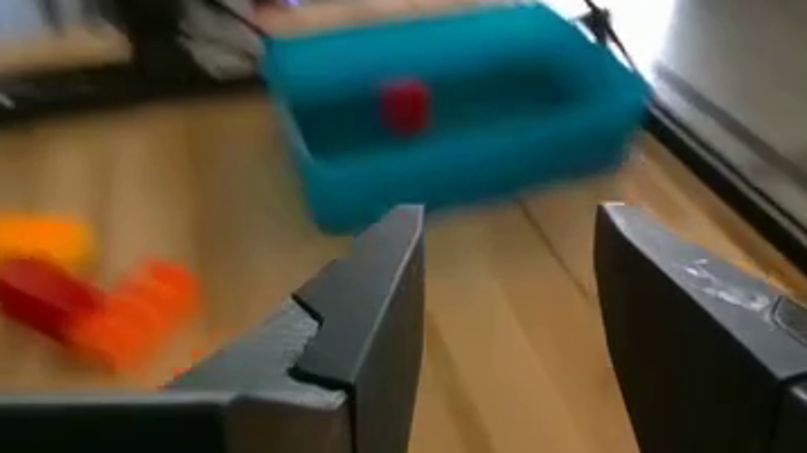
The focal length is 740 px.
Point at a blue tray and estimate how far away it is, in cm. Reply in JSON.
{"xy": [485, 158], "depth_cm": 48.0}
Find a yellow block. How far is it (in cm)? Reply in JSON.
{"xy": [43, 237], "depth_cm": 44.4}
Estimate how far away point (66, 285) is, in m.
0.399
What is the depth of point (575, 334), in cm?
41.3
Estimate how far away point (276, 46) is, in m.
0.585
